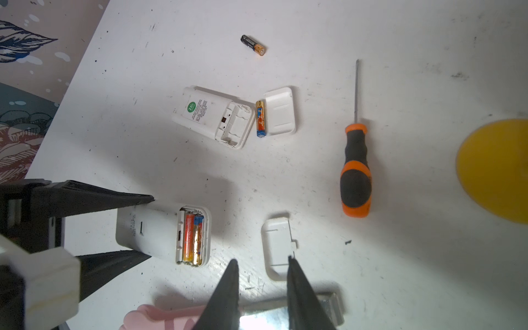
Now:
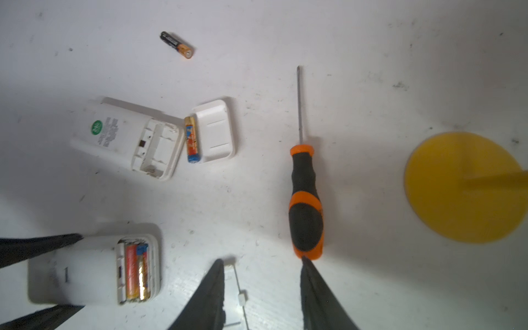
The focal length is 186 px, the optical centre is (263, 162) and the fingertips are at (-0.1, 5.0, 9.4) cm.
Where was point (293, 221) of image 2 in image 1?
[344, 184]
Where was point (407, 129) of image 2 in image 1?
[463, 115]
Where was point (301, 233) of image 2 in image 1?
[350, 193]
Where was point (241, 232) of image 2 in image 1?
[296, 194]
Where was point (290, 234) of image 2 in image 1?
[340, 194]
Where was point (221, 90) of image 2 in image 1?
[287, 80]
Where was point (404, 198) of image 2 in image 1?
[455, 177]
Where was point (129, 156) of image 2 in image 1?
[214, 128]
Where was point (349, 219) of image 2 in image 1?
[396, 191]
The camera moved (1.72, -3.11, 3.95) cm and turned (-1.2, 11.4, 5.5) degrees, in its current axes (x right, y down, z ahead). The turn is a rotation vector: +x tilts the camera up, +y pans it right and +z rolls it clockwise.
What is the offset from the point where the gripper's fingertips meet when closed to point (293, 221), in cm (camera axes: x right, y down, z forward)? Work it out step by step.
Match in image 1: (344, 184)
Lens distortion: small
With the camera's turn undone = (344, 184) rotated by (1.2, -11.4, -5.5) degrees = (304, 173)
Shift in y = 173 - 221 = -48 px
Pixels from centre = 173 - 162 = 11 px
Depth = (focal length * move down - pixels from centre * move ahead) / shift = (186 * (-3.11) - 11 * 3.95) / (-48) = (-578.46 - 43.45) / (-48) = -621.91 / (-48) = 13.0 cm
Right of the camera: about 2.1 cm
Down from the camera: about 3.9 cm
Offset = (right, down, depth) - fingertips = (2.1, 3.9, 13.0) - (-0.1, 5.0, 9.4) = (2.2, -1.1, 3.6) cm
Between the fingers? no
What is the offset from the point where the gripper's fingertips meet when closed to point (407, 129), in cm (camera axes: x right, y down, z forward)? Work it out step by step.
Match in image 1: (463, 115)
Lens distortion: small
With the camera's turn undone = (463, 115) rotated by (1.2, -11.4, -5.5) degrees = (393, 104)
Shift in y = 104 - 129 = -25 px
Pixels from centre = 104 - 162 = -58 px
Depth = (focal length * move down - pixels from centre * move ahead) / shift = (186 * (-3.11) - (-58) * 3.95) / (-25) = (-578.46 - (-229.1)) / (-25) = -349.36 / (-25) = 14.0 cm
Right of the camera: about 10.9 cm
Down from the camera: about -2.3 cm
Offset = (right, down, depth) - fingertips = (10.9, -2.3, 14.0) - (-0.1, 5.0, 9.4) = (11.0, -7.3, 4.6) cm
Between the fingers? no
